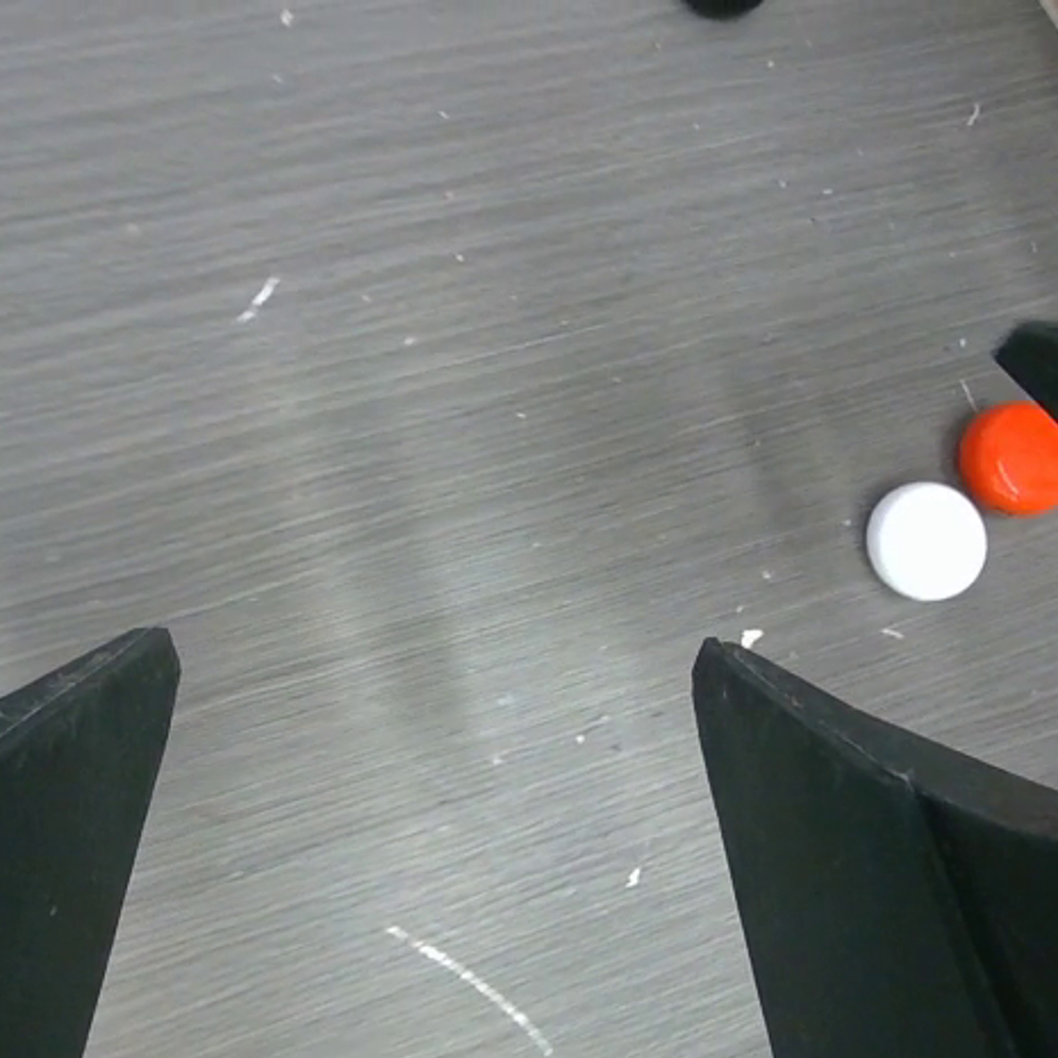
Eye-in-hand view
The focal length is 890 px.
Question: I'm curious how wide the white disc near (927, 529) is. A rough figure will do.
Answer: Close to 50 mm.

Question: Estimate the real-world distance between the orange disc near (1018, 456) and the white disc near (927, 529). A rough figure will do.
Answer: roughly 53 mm

